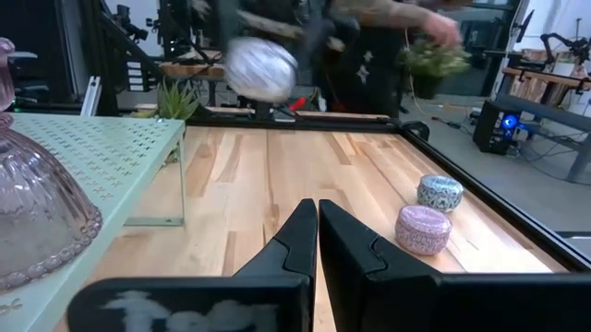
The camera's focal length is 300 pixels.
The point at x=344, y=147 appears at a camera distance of 677 millimeters.
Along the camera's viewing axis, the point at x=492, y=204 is 473 millimeters out.
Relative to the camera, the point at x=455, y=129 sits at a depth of 3791 millimeters.
